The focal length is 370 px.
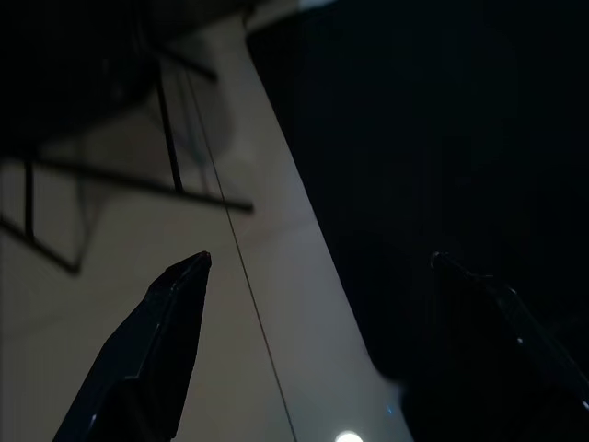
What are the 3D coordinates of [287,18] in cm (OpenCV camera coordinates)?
(-2.7, -47.2, 84.0)

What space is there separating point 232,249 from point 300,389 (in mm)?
266

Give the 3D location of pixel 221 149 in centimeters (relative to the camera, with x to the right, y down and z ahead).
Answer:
(-15.9, -15.1, 75.4)

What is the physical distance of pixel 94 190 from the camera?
768 millimetres

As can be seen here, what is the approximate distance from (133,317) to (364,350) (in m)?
0.53

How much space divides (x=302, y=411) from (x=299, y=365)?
0.07 m

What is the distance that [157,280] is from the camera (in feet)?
0.30

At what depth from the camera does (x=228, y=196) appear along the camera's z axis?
0.72 metres

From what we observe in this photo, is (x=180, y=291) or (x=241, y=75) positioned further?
(x=241, y=75)

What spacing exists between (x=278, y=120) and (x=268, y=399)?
519 millimetres

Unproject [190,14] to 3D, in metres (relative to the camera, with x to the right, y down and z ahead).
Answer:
(-0.265, -0.508, 0.880)

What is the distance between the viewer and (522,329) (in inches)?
2.82

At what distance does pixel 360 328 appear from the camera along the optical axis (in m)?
0.57

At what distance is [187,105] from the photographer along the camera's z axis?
80.0cm

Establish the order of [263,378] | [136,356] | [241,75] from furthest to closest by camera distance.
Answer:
[241,75]
[263,378]
[136,356]

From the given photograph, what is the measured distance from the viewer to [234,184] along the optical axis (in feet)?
2.37

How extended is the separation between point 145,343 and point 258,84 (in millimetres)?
791

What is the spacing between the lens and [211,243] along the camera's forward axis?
685 mm

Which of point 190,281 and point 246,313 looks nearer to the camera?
point 190,281

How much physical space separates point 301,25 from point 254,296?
0.61 metres

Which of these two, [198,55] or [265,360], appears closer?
[265,360]

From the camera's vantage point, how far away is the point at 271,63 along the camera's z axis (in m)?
0.80

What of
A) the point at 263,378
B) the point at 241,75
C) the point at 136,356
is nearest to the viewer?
the point at 136,356
